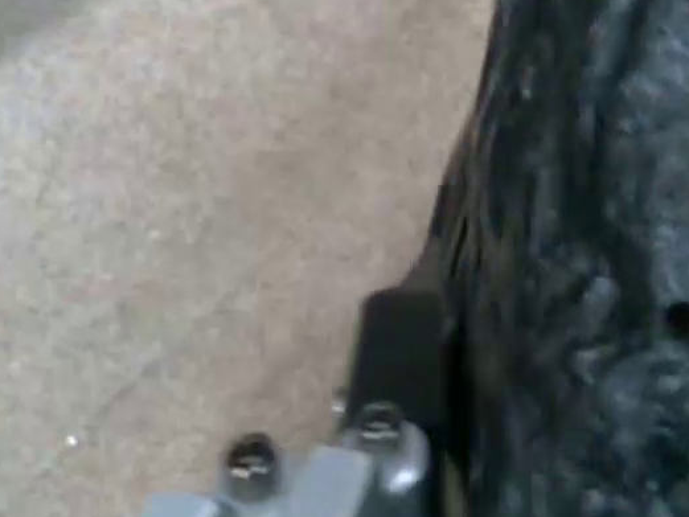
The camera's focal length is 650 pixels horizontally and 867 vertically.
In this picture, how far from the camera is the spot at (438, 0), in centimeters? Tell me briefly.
Looks like 38.2 centimetres.
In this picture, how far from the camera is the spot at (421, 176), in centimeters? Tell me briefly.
Looks like 35.6 centimetres.
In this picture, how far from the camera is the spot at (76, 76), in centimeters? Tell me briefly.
Looks like 36.0 centimetres.
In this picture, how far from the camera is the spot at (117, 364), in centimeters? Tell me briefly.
Looks like 32.9 centimetres.
